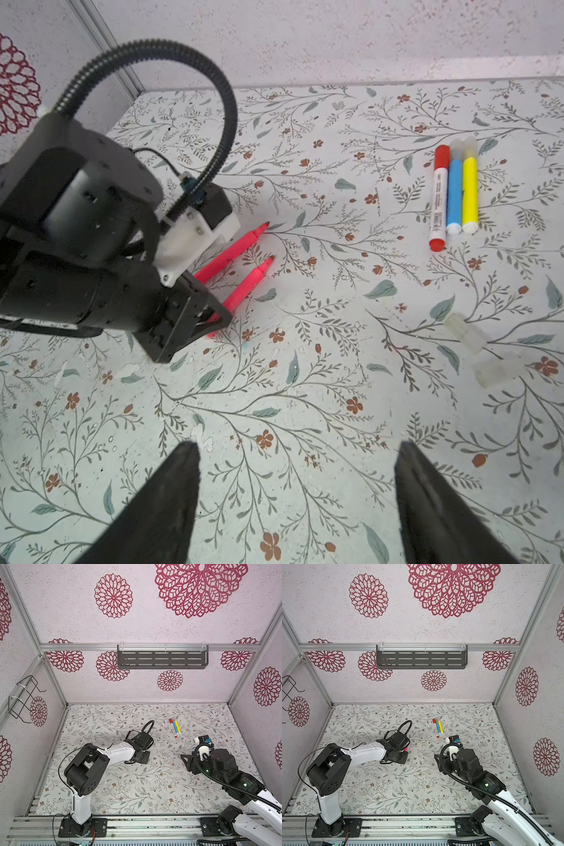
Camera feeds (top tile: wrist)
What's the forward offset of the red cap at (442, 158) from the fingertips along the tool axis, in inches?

13.7

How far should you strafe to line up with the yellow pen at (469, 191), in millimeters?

right by 197

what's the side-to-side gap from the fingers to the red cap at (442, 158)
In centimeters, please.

right by 18.3

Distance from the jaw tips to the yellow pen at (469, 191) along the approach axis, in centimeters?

29.5

